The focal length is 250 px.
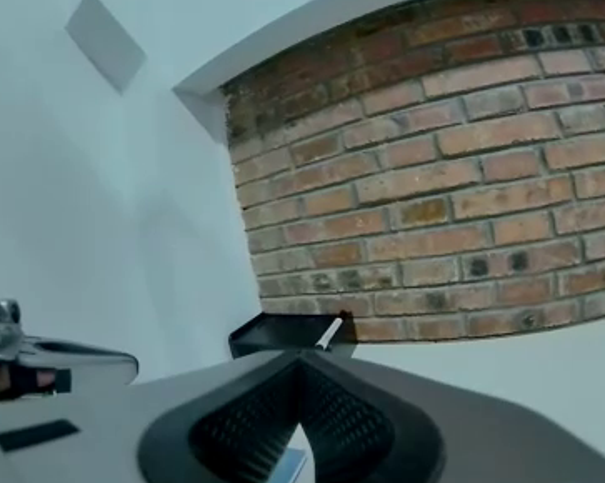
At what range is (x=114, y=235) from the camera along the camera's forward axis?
1.623ft

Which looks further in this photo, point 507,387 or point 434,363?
point 434,363

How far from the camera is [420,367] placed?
397mm

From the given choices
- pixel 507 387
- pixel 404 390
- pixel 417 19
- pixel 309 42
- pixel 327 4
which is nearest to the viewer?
pixel 404 390

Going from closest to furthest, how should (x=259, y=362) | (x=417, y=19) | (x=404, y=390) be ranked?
1. (x=404, y=390)
2. (x=259, y=362)
3. (x=417, y=19)

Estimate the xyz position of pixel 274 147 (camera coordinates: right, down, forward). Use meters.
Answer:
(-0.067, -0.219, 0.562)

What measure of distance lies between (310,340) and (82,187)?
57.4cm

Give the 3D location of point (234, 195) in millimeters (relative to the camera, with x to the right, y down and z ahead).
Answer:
(-175, -117, 626)

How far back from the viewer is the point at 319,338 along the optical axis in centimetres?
45.7

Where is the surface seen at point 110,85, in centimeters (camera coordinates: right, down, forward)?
(-49.2, -39.2, 48.7)

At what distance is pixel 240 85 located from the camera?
0.58m

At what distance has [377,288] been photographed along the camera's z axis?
1.649 feet

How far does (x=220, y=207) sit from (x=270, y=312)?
0.29 meters

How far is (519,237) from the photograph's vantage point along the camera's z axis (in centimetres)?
36.9

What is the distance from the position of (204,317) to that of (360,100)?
55.7cm

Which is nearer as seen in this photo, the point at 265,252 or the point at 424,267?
the point at 424,267

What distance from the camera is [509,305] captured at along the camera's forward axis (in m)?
0.39

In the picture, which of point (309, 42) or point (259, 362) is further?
point (309, 42)

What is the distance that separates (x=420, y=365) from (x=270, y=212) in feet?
1.48

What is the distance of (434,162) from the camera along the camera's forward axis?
16.62 inches

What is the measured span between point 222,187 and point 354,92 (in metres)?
0.37

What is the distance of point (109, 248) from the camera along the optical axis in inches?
18.94

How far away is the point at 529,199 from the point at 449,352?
315 millimetres
